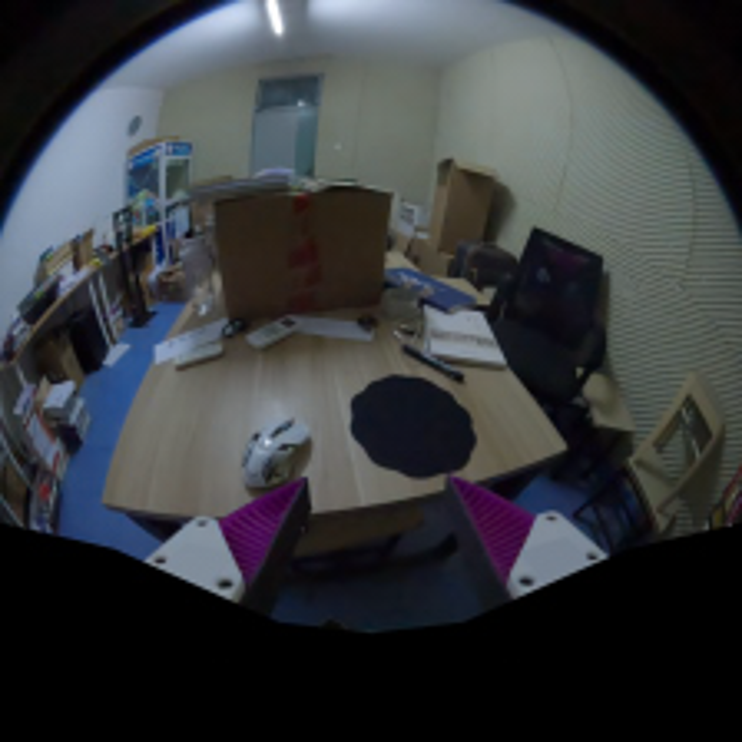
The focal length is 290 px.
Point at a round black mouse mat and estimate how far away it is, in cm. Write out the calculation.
Location: (412, 422)
Endpoints: (352, 427), (472, 427)
Size in pixels = 472 - 352 = 120 px
Actual size ≈ 19.6 cm
Depth = focal length · actual size / size in pixels = 290 · 19.6 / 120 = 47.4 cm
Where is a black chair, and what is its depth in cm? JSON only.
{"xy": [551, 306], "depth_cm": 129.4}
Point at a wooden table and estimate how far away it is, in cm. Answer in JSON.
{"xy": [200, 438], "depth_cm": 39.3}
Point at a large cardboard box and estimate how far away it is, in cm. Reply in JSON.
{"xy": [306, 246], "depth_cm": 61.2}
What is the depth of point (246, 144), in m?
2.457
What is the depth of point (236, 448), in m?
0.390
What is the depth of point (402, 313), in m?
0.724
